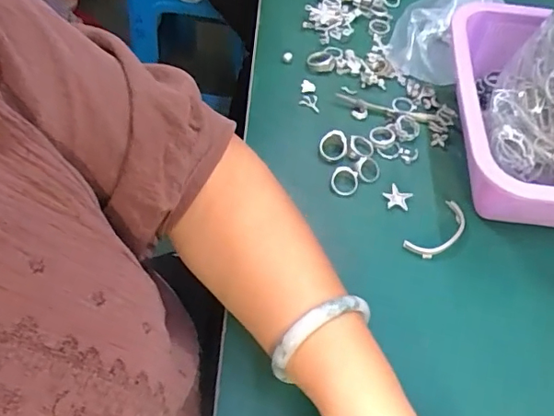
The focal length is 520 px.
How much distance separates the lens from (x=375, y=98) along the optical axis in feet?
1.658

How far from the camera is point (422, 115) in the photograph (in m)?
0.492

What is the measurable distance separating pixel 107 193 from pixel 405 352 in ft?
0.770

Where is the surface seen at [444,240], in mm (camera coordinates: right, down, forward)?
(136, 26, 417)

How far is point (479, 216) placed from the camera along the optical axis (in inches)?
17.12

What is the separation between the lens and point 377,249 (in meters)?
0.413

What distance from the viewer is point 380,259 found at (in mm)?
410

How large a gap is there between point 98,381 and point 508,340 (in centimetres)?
28.9

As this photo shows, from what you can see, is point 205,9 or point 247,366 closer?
point 247,366

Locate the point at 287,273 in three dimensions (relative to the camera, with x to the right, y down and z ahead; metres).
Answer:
(0.006, 0.039, 0.307)

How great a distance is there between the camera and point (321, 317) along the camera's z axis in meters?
0.285

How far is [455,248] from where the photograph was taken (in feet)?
1.366

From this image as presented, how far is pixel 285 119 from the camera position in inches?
18.99

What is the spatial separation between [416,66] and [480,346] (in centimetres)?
28.2

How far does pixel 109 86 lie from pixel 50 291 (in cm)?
11.0

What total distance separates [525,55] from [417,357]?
255mm

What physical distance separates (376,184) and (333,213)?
49mm

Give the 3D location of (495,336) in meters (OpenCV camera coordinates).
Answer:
(0.160, 0.094, 0.377)

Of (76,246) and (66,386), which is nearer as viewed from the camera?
(66,386)

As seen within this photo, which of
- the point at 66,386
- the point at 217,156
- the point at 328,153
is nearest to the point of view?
the point at 66,386

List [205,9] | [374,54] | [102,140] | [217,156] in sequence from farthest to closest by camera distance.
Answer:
[205,9] > [374,54] > [217,156] > [102,140]

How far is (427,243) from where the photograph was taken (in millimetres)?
414

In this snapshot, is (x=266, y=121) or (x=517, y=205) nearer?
(x=517, y=205)
